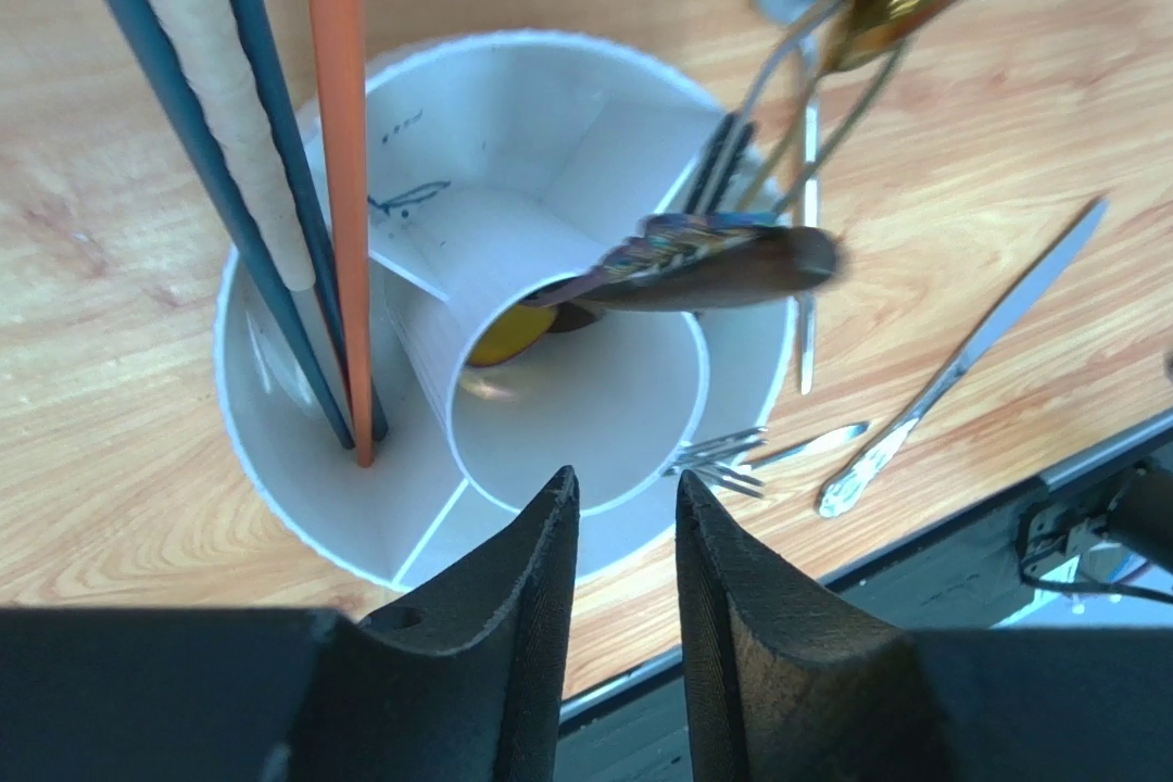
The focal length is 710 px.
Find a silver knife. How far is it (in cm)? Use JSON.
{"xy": [844, 490], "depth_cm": 39.4}
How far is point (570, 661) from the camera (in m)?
0.37
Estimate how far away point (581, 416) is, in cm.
19.9
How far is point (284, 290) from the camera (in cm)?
14.4
